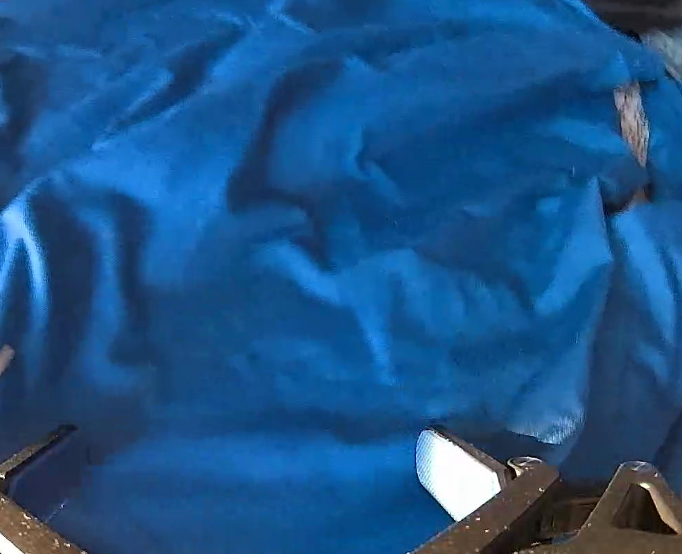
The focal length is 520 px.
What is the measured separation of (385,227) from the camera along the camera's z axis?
20.7cm

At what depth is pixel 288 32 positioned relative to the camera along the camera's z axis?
293 millimetres

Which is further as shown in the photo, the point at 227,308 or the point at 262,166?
the point at 262,166

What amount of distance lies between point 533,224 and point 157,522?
0.186 metres

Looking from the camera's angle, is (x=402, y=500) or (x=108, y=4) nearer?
(x=402, y=500)

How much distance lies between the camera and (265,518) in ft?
0.434

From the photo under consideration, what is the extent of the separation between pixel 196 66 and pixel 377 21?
0.438 feet

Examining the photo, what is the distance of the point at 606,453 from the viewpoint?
6.09 inches

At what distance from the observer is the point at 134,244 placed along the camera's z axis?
182 millimetres

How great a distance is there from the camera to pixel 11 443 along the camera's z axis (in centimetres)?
12.9

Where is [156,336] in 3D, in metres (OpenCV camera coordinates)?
(-0.061, 0.020, 0.164)

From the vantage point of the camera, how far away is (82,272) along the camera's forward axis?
17.0cm

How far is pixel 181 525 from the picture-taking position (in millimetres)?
127

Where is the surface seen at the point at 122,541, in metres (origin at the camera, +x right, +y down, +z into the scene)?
(-0.058, 0.072, 0.119)

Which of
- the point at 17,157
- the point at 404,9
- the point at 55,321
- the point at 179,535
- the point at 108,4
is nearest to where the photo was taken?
the point at 179,535

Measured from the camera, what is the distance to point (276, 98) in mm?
239

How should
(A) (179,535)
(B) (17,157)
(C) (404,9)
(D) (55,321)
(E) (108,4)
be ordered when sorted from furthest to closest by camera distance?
(C) (404,9), (E) (108,4), (B) (17,157), (D) (55,321), (A) (179,535)

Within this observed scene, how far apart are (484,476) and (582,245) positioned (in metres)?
0.132

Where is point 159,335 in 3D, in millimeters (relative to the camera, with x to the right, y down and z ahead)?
(-60, 19, 164)

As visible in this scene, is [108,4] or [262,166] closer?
[262,166]

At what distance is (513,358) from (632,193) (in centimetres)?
14.0

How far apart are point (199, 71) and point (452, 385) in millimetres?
208

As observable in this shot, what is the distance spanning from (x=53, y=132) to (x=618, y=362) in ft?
0.870
